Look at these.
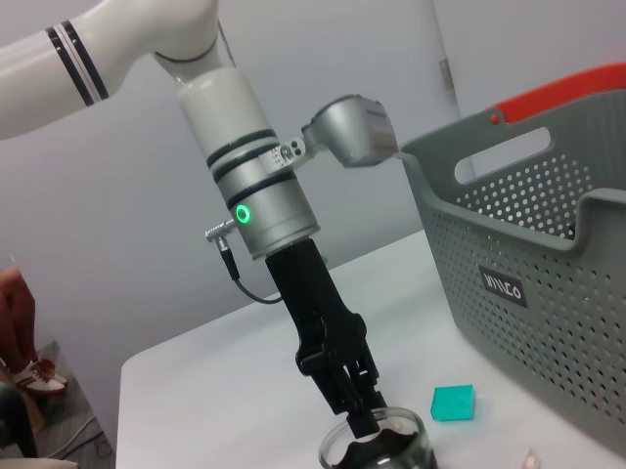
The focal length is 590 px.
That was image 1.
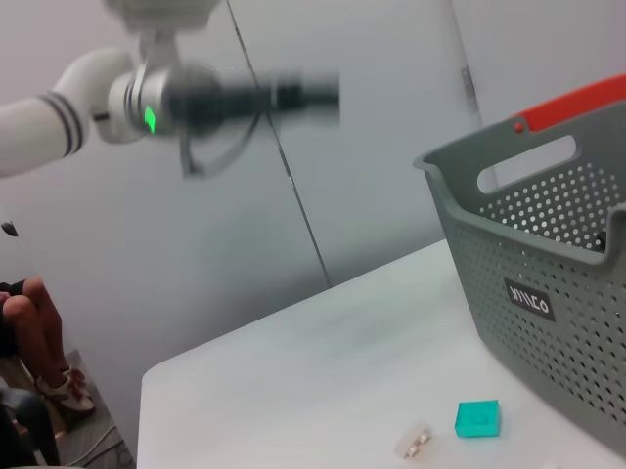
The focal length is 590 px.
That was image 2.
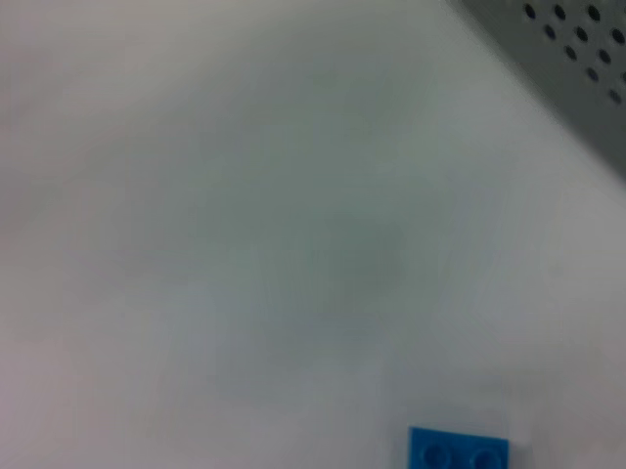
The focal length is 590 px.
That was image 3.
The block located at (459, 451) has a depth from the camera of 20 cm.
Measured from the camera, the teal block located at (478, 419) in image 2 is 48 cm away.
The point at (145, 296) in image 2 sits 93 cm from the camera.
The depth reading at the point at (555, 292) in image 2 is 39 cm.
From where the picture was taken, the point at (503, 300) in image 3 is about 22 cm away.
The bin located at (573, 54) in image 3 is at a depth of 19 cm.
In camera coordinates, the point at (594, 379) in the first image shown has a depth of 38 cm.
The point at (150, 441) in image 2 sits 66 cm from the camera.
